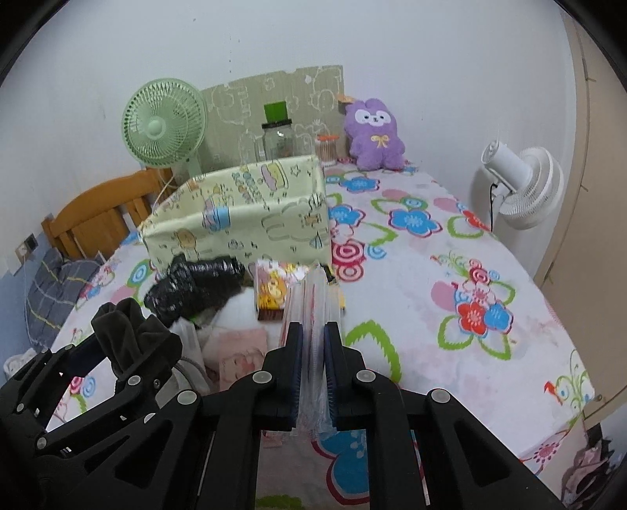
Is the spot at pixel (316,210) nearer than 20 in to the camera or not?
Yep
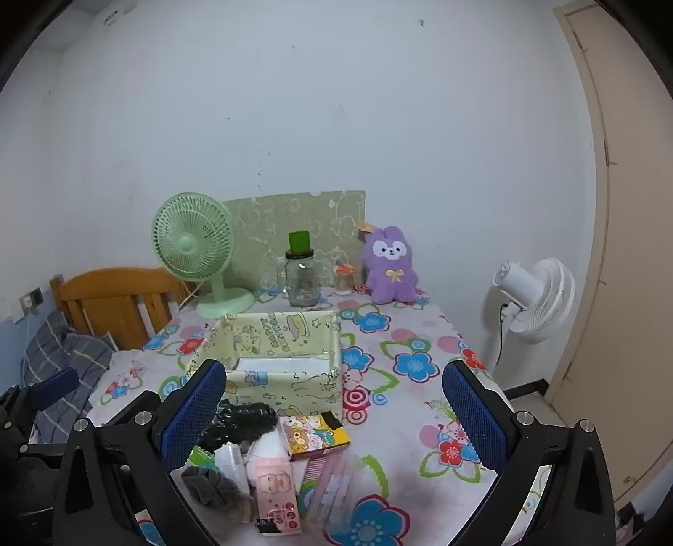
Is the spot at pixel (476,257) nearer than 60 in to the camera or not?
Yep
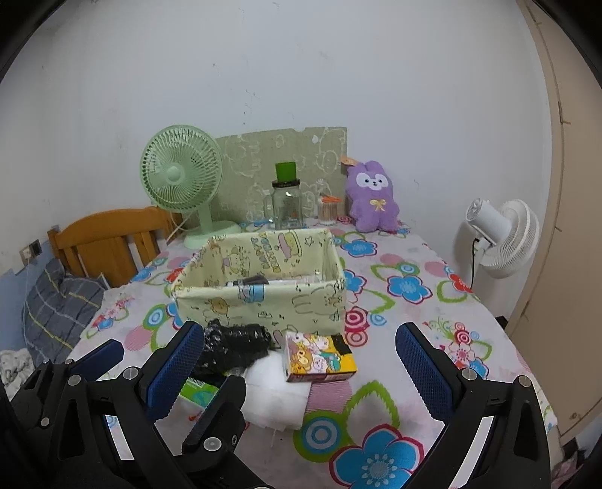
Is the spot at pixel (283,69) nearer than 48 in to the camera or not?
Yep
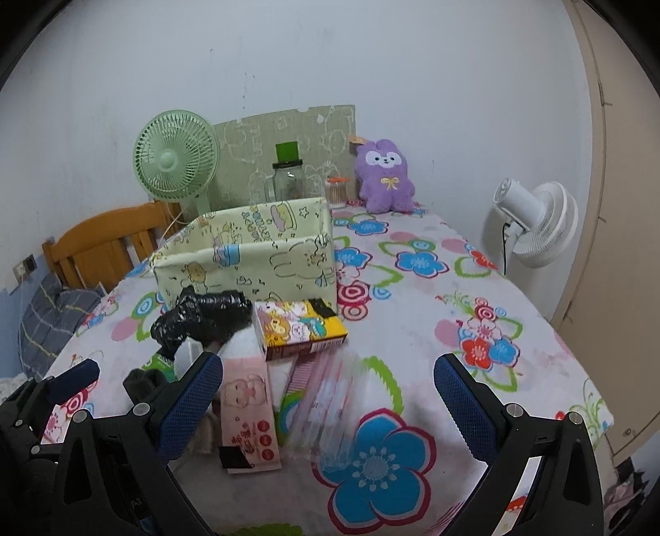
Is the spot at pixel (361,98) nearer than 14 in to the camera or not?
Nope
